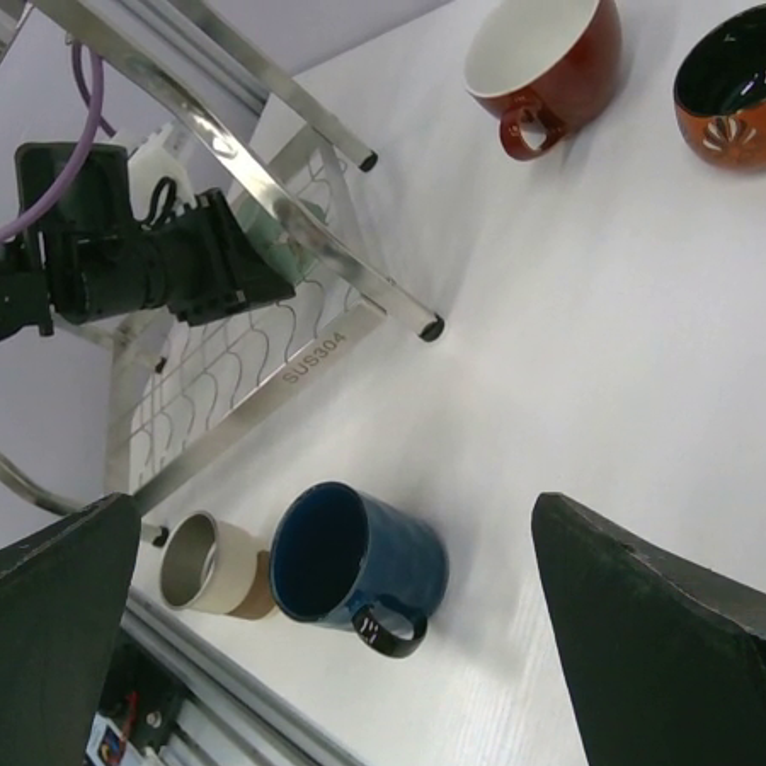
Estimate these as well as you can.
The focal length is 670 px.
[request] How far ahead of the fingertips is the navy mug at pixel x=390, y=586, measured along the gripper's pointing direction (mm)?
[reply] 98 millimeters.
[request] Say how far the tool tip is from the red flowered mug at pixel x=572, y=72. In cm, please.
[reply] 41.9 centimeters.
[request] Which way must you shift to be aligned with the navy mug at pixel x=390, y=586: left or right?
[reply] Right.
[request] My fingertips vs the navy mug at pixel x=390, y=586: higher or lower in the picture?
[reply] Higher.
